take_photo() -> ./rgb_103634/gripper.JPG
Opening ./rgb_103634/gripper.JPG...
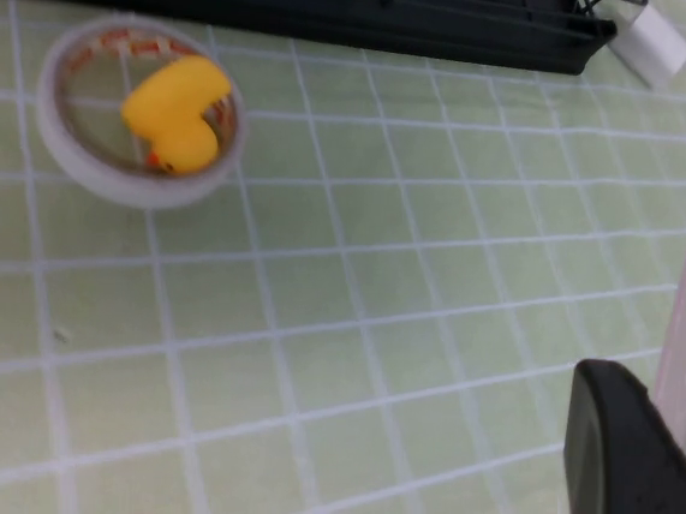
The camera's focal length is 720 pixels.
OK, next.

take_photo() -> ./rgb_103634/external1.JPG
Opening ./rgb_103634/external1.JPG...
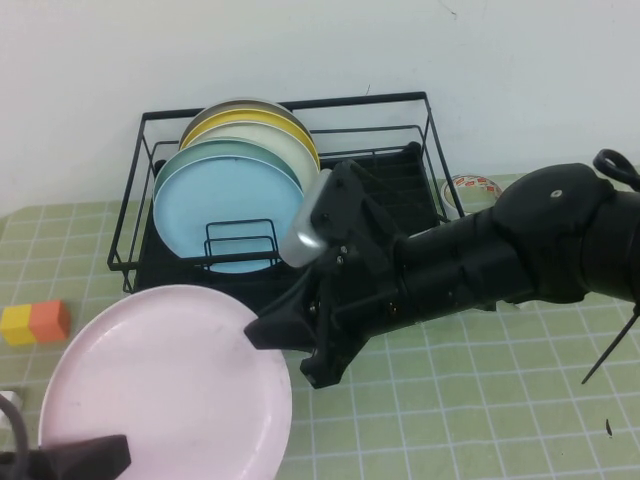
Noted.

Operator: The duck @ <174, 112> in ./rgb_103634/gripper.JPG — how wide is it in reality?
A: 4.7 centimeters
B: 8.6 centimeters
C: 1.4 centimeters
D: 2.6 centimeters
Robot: A
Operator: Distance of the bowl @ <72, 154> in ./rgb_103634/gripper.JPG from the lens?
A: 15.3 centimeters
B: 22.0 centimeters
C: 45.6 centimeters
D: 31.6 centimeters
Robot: D
